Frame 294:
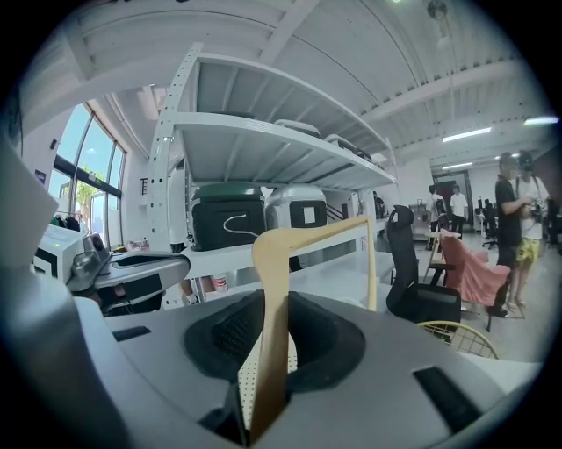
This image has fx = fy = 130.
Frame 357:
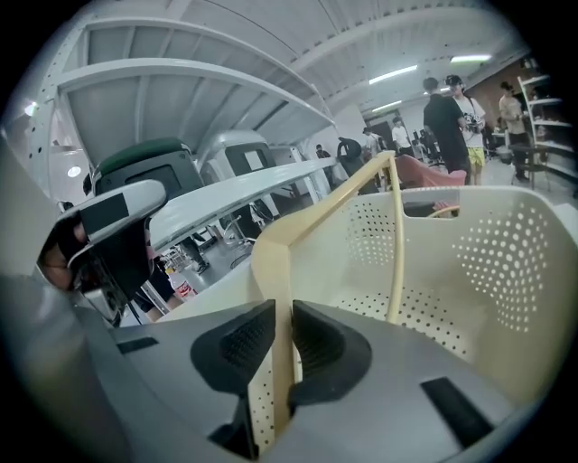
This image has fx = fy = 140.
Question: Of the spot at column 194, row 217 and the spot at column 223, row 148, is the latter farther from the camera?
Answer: yes

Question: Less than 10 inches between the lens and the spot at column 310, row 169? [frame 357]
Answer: no

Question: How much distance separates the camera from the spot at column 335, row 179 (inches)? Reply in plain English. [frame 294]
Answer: Looking through the camera, the spot at column 335, row 179 is about 41.0 inches away.

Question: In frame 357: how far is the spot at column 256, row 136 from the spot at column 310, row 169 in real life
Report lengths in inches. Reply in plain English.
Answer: Straight-line distance, the spot at column 310, row 169 to the spot at column 256, row 136: 11.0 inches.

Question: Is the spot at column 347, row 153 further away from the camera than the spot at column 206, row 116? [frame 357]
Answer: yes

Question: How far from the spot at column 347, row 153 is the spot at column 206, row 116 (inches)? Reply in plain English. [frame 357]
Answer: Measured in 3D, the distance from the spot at column 206, row 116 to the spot at column 347, row 153 is 33.6 inches.

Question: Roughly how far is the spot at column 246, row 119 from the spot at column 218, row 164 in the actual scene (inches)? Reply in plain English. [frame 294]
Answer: Straight-line distance, the spot at column 246, row 119 to the spot at column 218, row 164: 13.2 inches.

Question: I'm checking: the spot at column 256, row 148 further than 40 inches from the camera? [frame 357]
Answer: no

